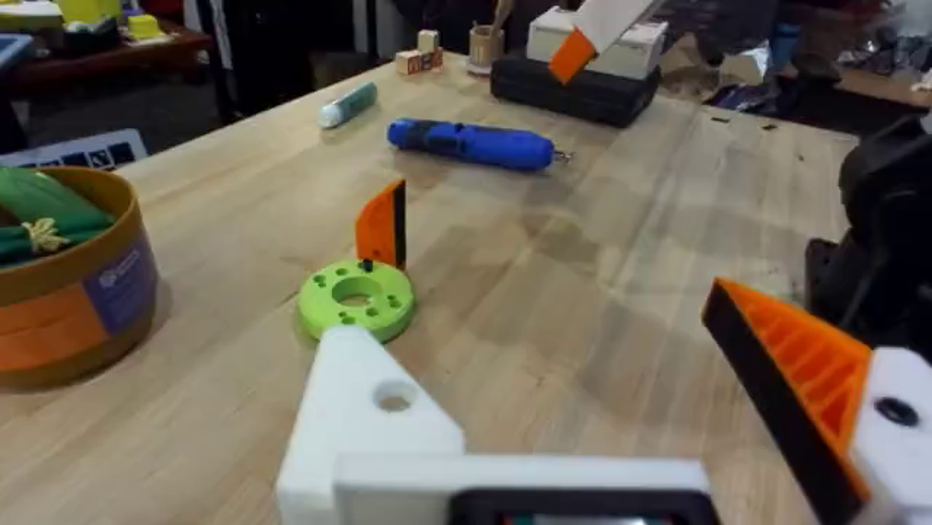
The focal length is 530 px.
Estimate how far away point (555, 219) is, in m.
0.556
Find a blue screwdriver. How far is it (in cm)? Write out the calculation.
Pixel: (469, 142)
Edges: (388, 128), (553, 155)
Size in pixels = √((553 - 388)² + (155 - 128)²) = 167 px
Actual size ≈ 20.7 cm
Distance from the camera = focal length × actual size / size in pixels = 530 × 20.7 / 167 = 65.7 cm
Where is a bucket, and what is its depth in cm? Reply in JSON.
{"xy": [66, 292], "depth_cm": 31.6}
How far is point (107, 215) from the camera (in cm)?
39.1
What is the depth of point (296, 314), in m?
0.419
